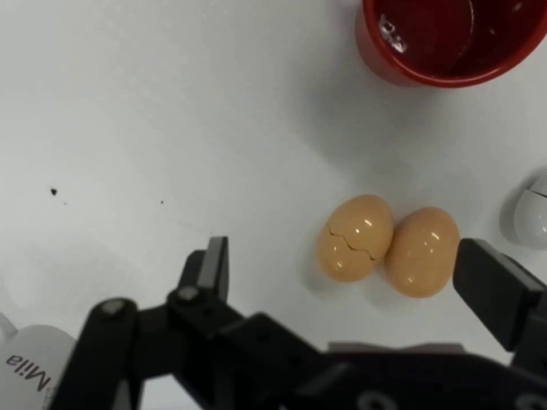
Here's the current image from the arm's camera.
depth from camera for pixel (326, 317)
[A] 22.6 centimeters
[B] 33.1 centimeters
B
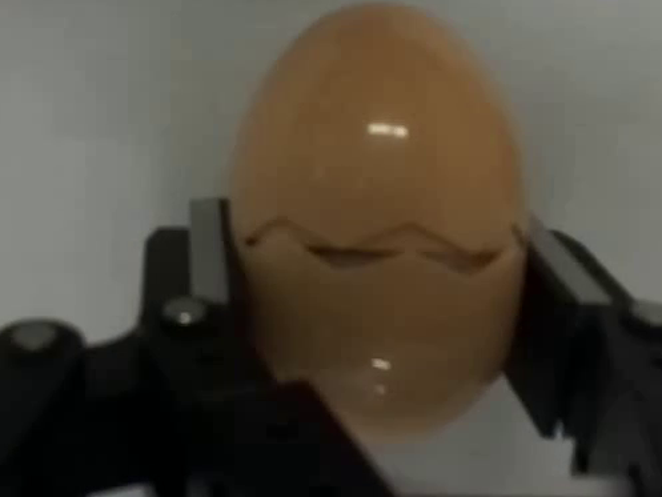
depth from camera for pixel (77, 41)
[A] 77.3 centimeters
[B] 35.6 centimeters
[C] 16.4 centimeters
C
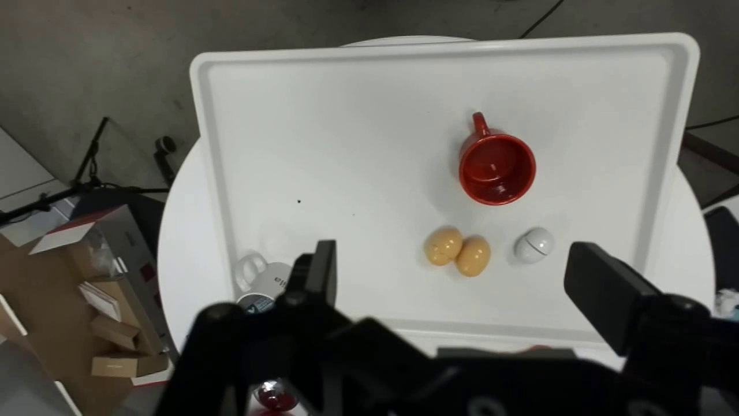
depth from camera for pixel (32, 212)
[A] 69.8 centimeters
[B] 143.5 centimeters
B
